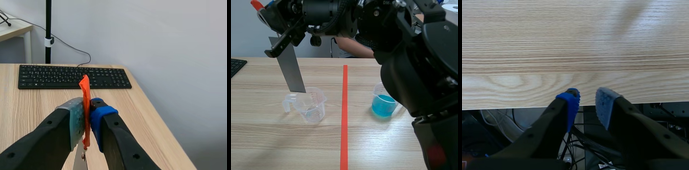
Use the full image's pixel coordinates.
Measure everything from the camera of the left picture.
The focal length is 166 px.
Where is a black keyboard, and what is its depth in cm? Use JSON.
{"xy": [74, 76], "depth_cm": 61.3}
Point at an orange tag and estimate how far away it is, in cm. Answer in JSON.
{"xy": [86, 114], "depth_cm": 12.3}
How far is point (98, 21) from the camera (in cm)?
70.1
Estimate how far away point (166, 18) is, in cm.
59.8
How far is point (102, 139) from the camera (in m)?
0.106
